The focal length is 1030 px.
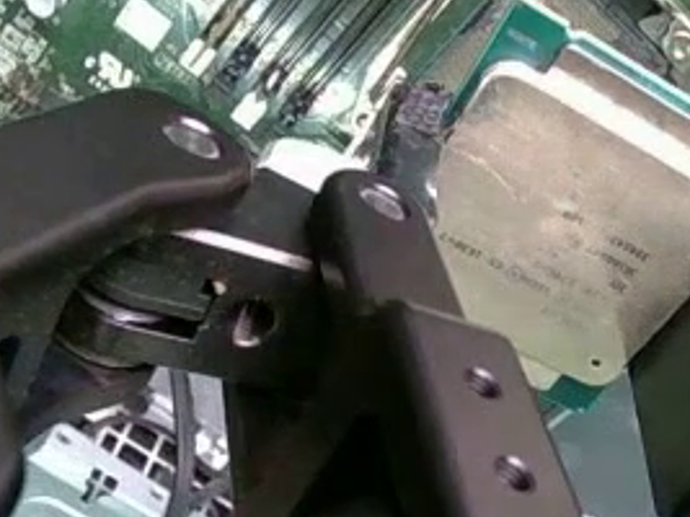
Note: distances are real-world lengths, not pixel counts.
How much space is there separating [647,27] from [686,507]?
194 mm

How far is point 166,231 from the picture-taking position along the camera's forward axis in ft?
0.336

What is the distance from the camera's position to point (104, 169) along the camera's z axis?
0.098 meters

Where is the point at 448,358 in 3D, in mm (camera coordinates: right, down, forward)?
(9, 9, 88)

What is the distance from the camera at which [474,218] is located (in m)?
0.144

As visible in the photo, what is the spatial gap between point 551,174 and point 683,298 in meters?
0.029

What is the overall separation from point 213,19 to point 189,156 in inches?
8.45

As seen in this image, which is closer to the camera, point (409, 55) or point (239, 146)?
point (239, 146)

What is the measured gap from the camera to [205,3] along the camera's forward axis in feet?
1.026

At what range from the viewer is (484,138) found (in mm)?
137

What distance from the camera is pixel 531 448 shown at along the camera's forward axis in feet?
0.271

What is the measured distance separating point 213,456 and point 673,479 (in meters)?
0.300

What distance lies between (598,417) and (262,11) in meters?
0.167

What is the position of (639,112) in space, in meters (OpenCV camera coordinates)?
(0.039, -0.019, 0.135)

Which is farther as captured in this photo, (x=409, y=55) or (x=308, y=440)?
(x=409, y=55)

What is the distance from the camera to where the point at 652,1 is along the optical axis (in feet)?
0.943

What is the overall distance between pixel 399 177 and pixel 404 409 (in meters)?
0.048

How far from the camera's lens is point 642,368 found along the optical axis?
0.152m

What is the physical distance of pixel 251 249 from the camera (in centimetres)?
10.7

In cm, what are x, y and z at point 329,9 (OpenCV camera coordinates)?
(-0.3, -7.0, 30.4)
